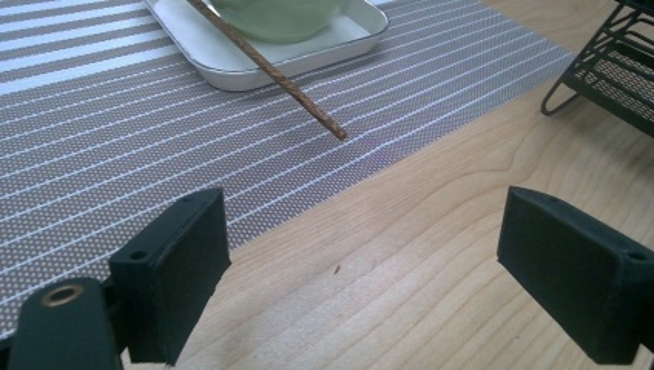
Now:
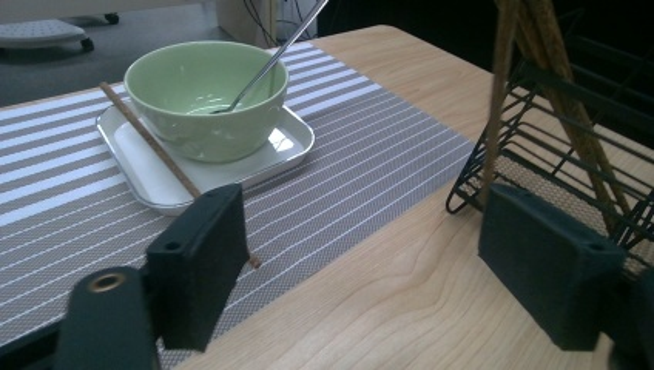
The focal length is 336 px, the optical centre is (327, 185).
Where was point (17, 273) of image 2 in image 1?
[61, 134]
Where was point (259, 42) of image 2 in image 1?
out of view
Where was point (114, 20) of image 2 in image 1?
out of view
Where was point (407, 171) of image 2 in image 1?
[492, 70]
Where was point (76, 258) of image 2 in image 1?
[124, 124]
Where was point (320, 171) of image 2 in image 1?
[392, 62]
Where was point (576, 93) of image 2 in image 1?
out of view
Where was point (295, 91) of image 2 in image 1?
out of view
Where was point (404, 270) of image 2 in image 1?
[501, 166]
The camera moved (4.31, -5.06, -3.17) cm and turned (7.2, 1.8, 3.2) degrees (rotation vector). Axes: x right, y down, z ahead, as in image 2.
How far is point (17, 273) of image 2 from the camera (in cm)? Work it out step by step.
Match in image 1: (61, 134)
Lens distortion: small
With the camera's turn undone = (61, 134) rotated by (-7.2, -1.8, -3.2) degrees = (44, 191)
Parallax in y = 191 - 273 = -82 px
Pixels from centre = 191 - 185 = 6 px
Depth = (focal length * move down - pixels from centre * move ahead) / parallax = (336 * (-5.06) - 6 * (-3.17)) / (-82) = (-1700.16 - (-19.02)) / (-82) = -1681.14 / (-82) = 20.5 cm
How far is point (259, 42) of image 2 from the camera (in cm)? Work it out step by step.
Match in image 1: out of view, so can't triangulate
Depth by eye: about 162.3 cm
